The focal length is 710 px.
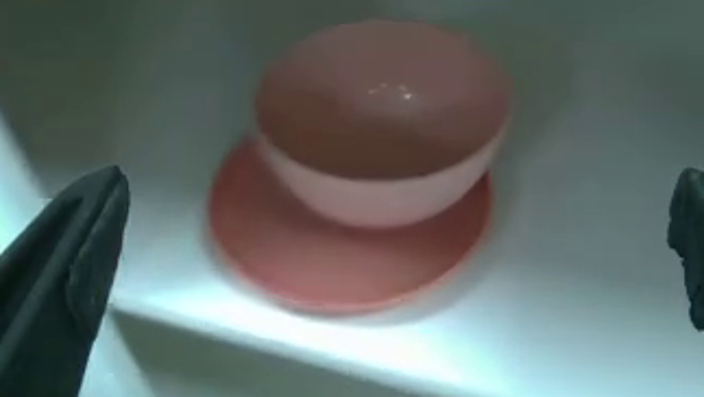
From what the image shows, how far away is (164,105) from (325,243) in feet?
0.551

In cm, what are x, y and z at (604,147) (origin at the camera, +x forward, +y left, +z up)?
(41.6, -14.9, 2.9)

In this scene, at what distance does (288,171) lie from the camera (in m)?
0.351

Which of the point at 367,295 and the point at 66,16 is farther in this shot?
the point at 66,16

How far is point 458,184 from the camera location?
0.333 meters

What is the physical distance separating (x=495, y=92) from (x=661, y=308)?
13.5 cm

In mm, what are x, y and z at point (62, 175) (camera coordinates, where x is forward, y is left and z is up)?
(445, 179, 14)

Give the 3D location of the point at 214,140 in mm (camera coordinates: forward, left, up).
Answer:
(449, 84, 35)

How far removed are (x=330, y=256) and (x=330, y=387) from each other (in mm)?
298

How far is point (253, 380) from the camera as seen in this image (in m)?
0.648

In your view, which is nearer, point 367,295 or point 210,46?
point 367,295

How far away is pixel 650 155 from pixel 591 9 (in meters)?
0.141

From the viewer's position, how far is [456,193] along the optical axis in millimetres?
340

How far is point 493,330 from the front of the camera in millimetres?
351

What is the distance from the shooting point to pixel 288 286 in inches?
14.47

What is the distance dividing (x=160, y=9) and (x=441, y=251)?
1.017 feet

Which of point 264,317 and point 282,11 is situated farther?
point 282,11

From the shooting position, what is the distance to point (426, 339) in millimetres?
353

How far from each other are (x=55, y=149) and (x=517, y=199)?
0.291 meters

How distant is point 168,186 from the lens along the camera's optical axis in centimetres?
43.1

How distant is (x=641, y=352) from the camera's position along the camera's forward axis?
33.5 cm
